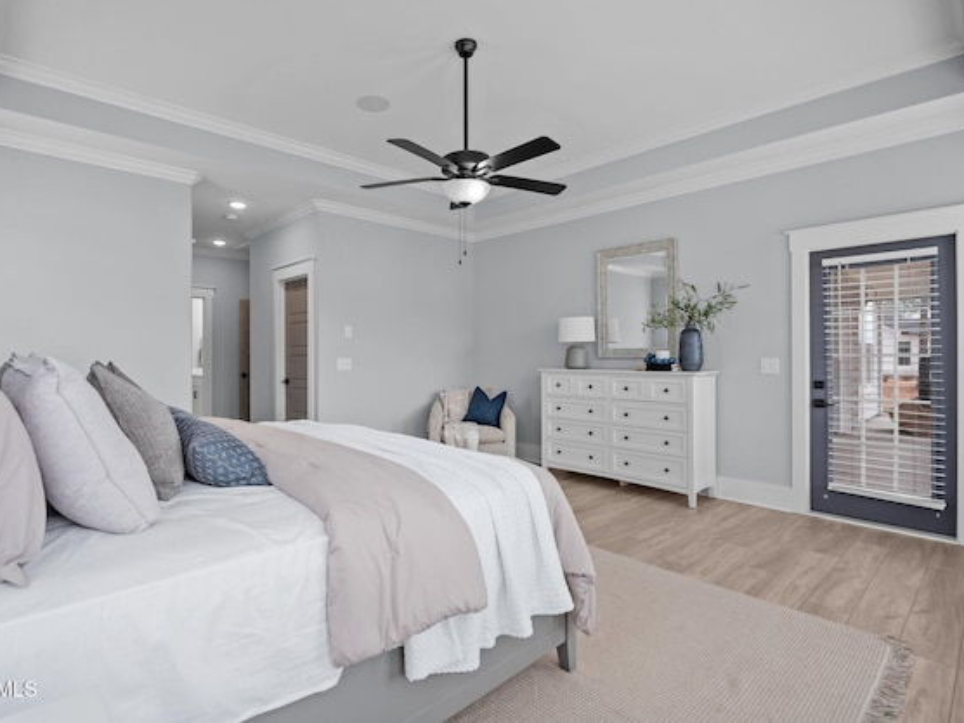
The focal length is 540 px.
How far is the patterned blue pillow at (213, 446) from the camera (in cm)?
181.3
